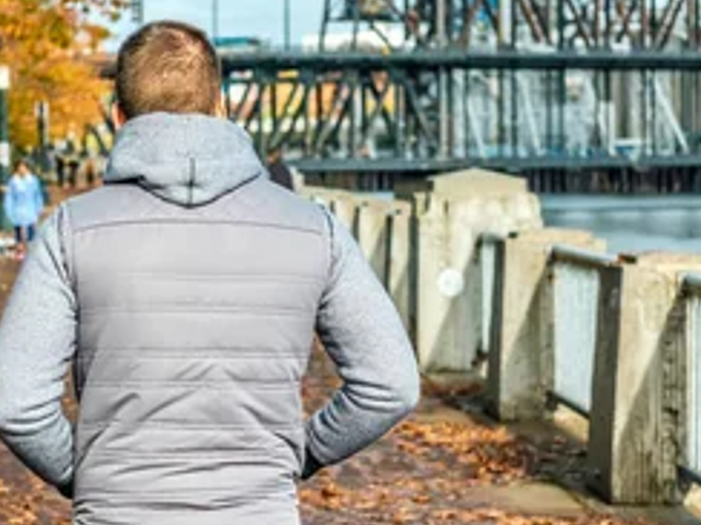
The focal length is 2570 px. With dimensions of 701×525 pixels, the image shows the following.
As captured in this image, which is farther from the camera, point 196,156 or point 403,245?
point 403,245

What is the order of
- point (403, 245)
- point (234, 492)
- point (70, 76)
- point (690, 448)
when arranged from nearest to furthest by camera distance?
point (234, 492) → point (690, 448) → point (403, 245) → point (70, 76)

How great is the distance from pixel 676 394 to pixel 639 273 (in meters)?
0.63

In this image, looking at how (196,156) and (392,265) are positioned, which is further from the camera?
(392,265)

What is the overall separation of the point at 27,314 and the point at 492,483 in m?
10.1

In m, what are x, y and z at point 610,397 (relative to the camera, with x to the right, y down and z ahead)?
(1.33, 0.69, 13.14)

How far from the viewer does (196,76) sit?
4.40 meters

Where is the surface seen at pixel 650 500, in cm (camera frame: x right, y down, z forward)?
(152, 121, 1303)

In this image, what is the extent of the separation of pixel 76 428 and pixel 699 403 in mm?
8332

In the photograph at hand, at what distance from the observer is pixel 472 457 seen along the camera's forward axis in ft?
50.6

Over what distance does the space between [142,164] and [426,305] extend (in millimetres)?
17468

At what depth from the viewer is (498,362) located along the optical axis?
57.8ft

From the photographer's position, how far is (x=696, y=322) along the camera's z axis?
41.4 ft

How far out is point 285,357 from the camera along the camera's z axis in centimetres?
437

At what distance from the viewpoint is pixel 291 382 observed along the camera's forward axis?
4392mm

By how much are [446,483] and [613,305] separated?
1.62 m

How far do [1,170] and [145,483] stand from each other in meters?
50.7

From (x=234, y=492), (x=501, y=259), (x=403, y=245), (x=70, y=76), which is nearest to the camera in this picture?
(x=234, y=492)

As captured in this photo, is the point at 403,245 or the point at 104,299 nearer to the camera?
the point at 104,299

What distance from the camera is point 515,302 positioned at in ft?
56.9

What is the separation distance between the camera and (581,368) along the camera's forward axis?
15.9 m

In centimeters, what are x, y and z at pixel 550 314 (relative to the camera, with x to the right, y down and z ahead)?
(132, 34, 1699)

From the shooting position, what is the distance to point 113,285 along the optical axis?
4.30m
